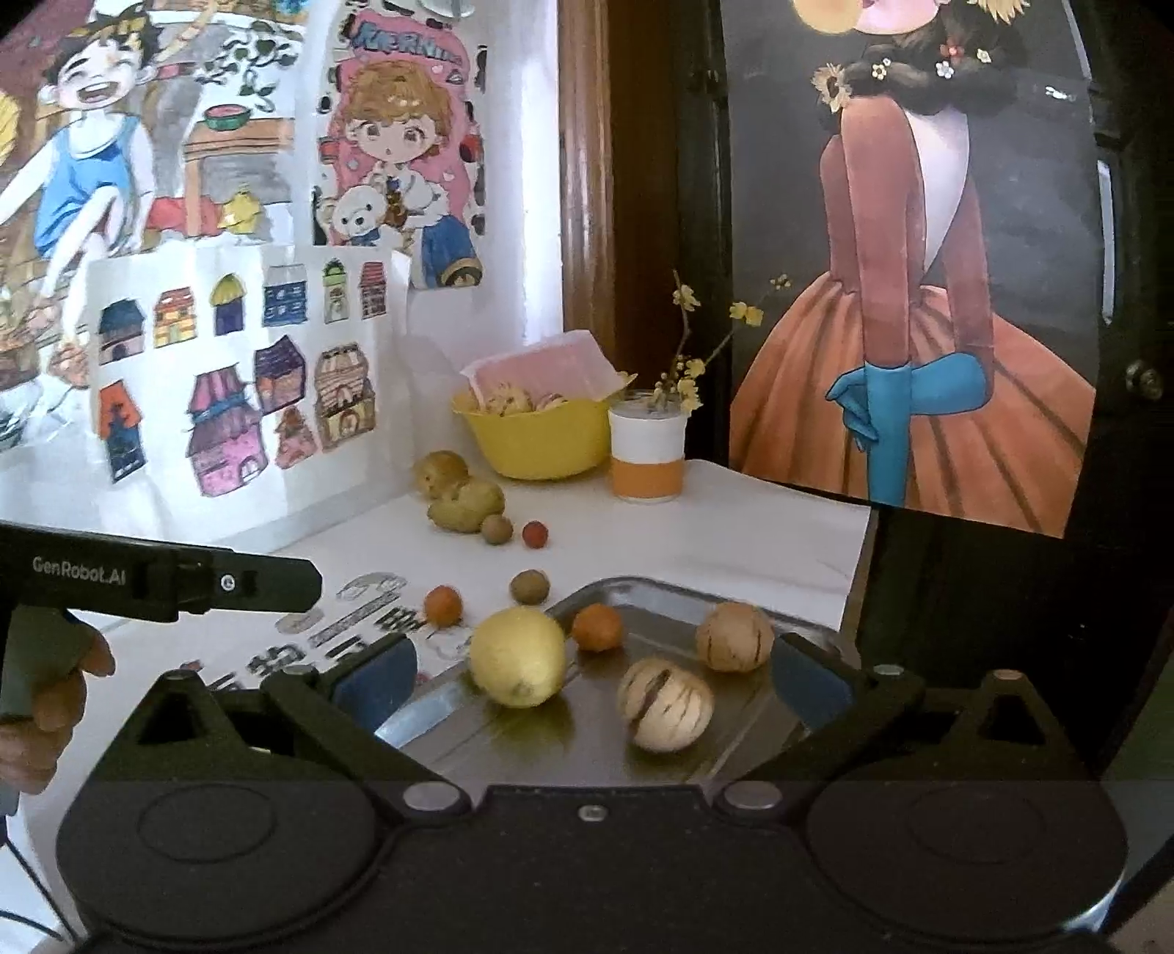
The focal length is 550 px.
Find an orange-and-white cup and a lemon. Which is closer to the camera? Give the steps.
Orange-and-white cup: pixel (646, 439), depth ≈ 54.3 cm
Lemon: pixel (519, 647), depth ≈ 27.8 cm
Compare the depths: 27.8 < 54.3
Closer to the camera: lemon
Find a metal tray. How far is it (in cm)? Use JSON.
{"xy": [572, 740], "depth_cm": 27.1}
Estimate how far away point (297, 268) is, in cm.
42.6
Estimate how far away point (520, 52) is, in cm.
57.4
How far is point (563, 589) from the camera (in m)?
0.420
